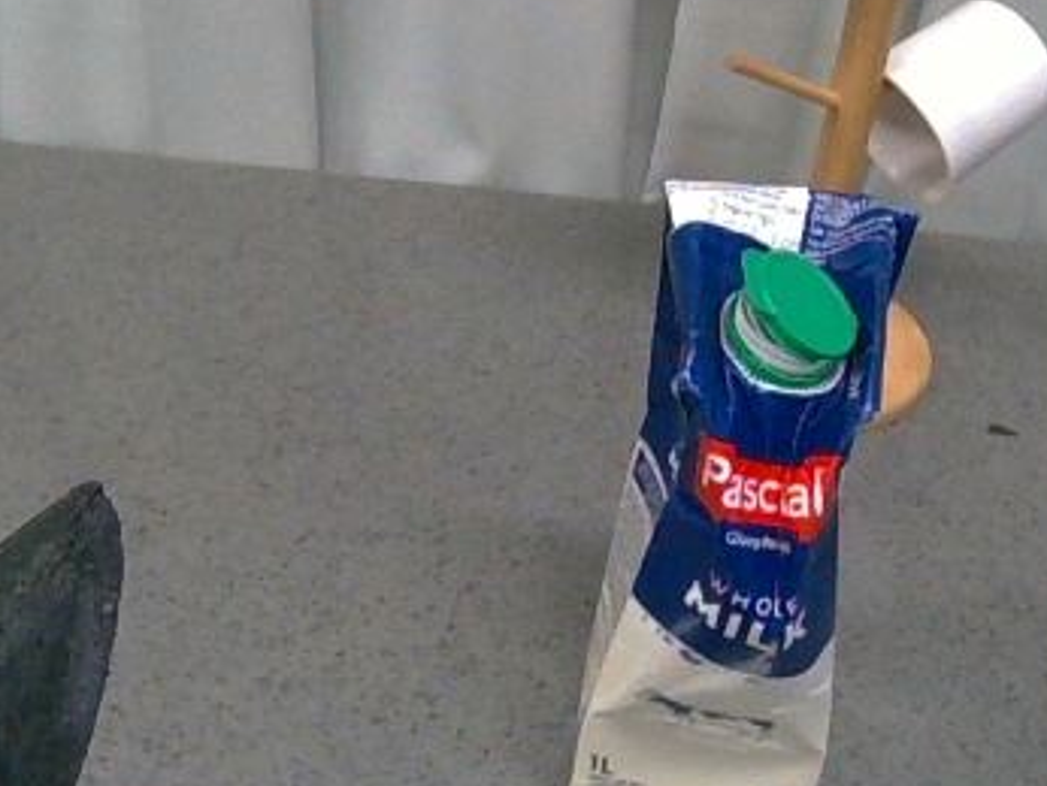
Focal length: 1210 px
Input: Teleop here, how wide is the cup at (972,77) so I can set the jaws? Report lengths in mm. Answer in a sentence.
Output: The cup at (972,77) has a width of 60 millimetres.
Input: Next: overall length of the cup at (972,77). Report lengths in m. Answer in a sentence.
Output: Lengthwise, the cup at (972,77) comes in at around 0.087 metres.
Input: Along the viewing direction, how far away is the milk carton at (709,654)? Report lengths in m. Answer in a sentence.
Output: From the viewpoint of this photo, the milk carton at (709,654) is 0.305 metres away.
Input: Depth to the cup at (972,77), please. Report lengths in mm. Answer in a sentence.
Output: The cup at (972,77) appears at a camera distance of 516 millimetres.
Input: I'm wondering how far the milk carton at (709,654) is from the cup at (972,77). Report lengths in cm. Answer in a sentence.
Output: The distance from the cup at (972,77) to the milk carton at (709,654) is 31.9 centimetres.
